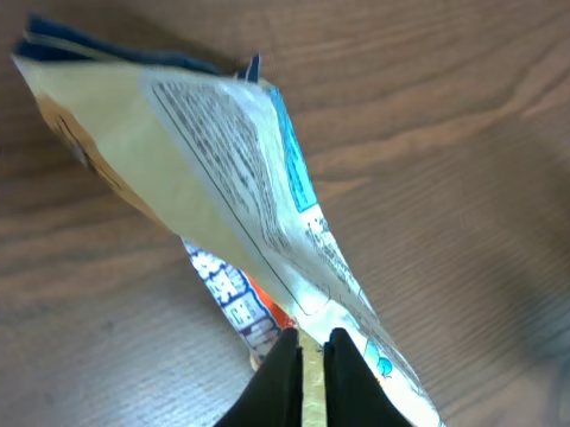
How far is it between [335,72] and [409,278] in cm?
13.3

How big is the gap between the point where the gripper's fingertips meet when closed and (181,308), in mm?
116

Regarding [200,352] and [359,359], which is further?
[200,352]

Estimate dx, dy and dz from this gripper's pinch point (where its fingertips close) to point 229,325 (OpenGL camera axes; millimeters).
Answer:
(-34, -24, -107)

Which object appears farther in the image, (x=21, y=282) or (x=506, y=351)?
(x=506, y=351)

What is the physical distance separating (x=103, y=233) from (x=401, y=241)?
16.6 cm

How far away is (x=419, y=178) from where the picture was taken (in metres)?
0.243

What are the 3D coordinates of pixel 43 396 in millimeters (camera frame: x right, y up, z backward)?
(-107, -81, -177)

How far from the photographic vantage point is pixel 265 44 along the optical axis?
0.218 m

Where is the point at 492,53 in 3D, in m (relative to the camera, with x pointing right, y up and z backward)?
(0.150, 0.116, -0.268)

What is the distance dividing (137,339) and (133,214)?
0.061 meters

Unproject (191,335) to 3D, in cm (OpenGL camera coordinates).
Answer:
(-4.6, -6.1, -19.6)

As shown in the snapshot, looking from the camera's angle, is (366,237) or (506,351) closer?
(366,237)

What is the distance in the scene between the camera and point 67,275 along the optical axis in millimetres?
183

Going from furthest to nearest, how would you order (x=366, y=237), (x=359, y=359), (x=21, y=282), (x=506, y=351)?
(x=506, y=351), (x=366, y=237), (x=21, y=282), (x=359, y=359)

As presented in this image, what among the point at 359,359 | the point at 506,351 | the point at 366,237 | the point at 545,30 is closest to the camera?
the point at 359,359

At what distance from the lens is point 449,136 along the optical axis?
0.252 m

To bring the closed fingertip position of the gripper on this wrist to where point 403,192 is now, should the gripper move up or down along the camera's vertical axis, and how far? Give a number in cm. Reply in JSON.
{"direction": "up", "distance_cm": 4.7}

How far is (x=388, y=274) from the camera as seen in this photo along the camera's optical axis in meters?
0.232

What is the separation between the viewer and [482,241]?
25.4 centimetres

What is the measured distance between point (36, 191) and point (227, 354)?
119 mm

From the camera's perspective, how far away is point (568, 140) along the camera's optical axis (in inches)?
11.27

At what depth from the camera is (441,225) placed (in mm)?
245

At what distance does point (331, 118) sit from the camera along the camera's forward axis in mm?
227

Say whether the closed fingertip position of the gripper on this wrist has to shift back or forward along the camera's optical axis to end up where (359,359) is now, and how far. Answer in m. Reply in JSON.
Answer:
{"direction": "back", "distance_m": 0.021}

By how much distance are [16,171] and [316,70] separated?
161 millimetres
